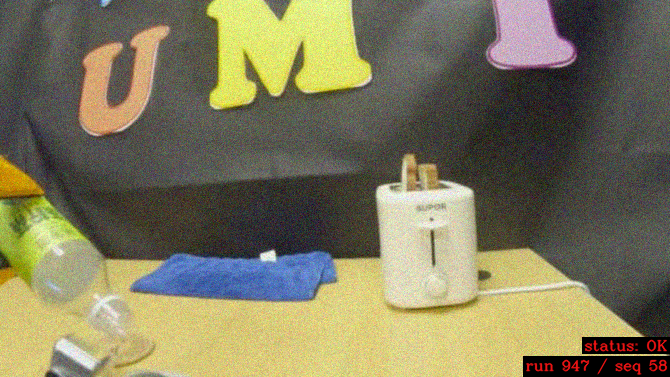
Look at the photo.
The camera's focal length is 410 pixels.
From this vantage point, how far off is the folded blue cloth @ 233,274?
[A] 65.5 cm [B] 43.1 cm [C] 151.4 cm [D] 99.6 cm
[A] 65.5 cm
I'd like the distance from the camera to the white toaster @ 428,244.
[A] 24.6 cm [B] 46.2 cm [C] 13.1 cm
[B] 46.2 cm
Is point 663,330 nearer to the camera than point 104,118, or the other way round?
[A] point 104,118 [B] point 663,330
[B] point 663,330
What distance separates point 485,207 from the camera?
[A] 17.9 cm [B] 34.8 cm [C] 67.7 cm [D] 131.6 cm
[C] 67.7 cm
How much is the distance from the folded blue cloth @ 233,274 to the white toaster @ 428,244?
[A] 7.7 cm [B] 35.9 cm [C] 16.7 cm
[B] 35.9 cm
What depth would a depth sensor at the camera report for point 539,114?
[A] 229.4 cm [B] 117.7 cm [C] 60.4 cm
[C] 60.4 cm
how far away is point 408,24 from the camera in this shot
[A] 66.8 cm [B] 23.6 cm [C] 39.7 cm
[A] 66.8 cm
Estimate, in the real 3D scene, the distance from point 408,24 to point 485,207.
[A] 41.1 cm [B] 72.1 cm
[A] 41.1 cm
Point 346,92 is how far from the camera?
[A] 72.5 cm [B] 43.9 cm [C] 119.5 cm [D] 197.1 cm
[A] 72.5 cm
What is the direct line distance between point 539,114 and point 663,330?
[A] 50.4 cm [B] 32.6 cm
[A] 50.4 cm
